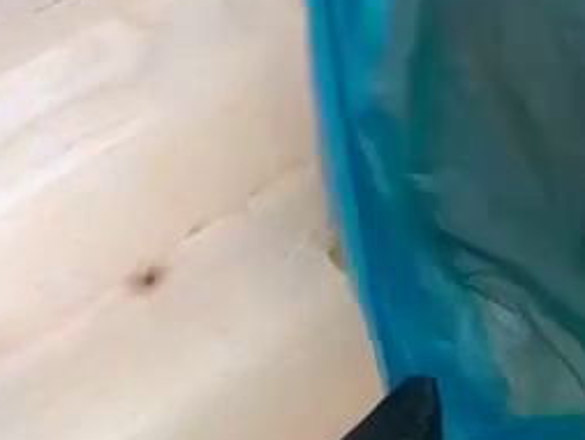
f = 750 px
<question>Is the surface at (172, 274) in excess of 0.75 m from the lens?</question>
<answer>no</answer>
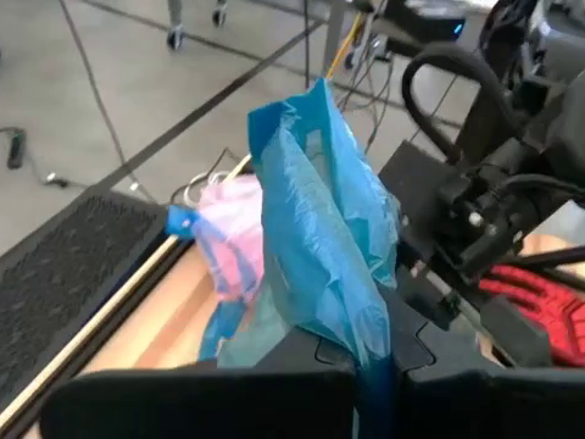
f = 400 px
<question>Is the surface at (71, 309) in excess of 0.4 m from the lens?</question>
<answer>yes</answer>
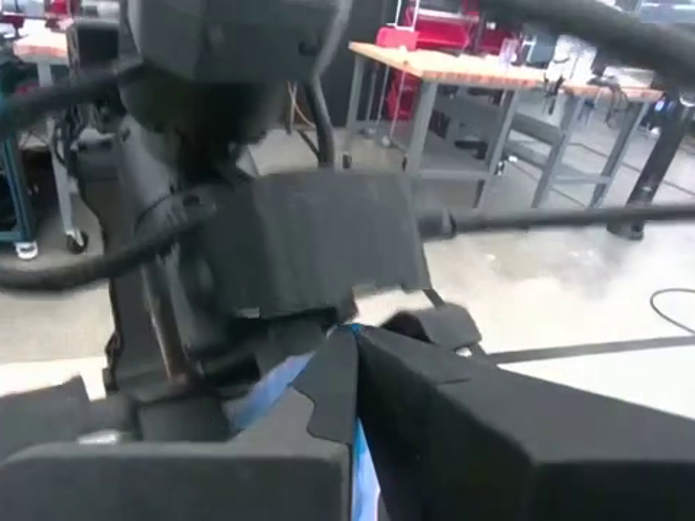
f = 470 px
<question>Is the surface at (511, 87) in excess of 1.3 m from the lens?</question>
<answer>yes</answer>
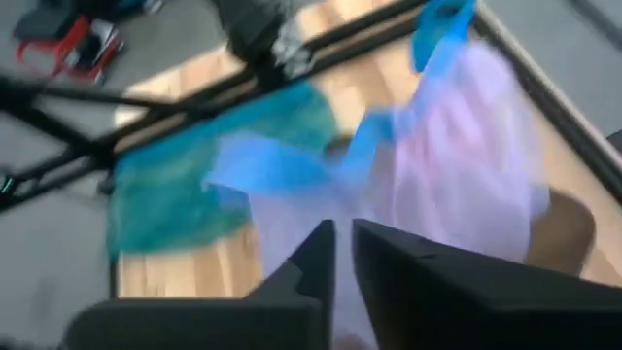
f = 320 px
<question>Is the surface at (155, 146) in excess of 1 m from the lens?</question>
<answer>no</answer>
